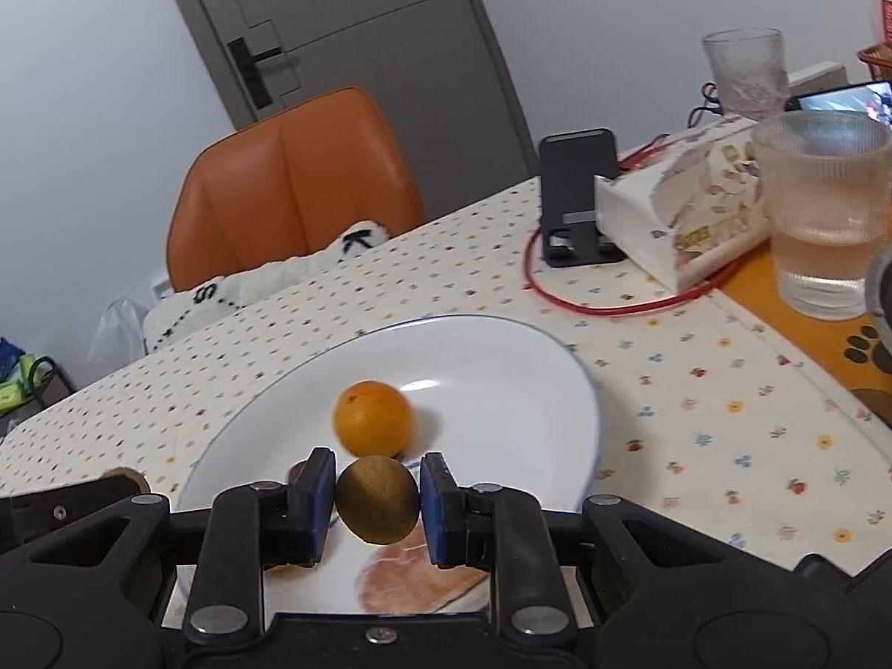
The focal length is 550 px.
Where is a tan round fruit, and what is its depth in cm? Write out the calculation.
Pixel: (374, 487)
Opposite edges: (376, 456), (376, 544)
Apparent span = 544 − 456 = 88 px
Real span ≈ 2.1 cm
Depth = focal length × real span / apparent span = 550 × 2.1 / 88 = 13.1 cm
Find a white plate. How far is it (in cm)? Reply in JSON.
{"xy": [497, 391], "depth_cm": 27.6}
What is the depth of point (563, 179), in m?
0.402
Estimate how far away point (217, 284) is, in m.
0.846
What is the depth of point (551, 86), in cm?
141.6
